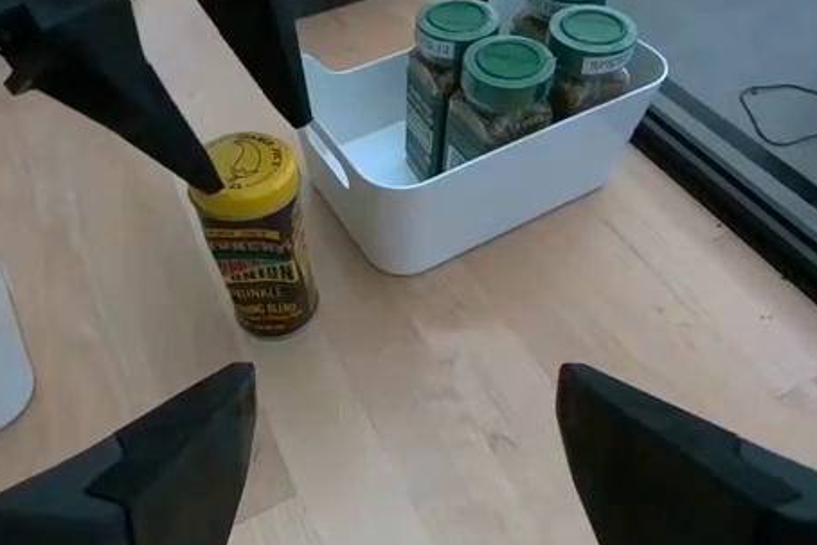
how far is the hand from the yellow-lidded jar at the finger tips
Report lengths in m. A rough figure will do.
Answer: 0.16 m
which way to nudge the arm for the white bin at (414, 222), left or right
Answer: right
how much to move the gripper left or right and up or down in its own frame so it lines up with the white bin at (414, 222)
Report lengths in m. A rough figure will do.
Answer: right by 0.02 m; down by 0.02 m
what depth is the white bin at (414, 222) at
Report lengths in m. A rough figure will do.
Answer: 0.30 m
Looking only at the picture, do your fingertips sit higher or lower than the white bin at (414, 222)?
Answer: lower
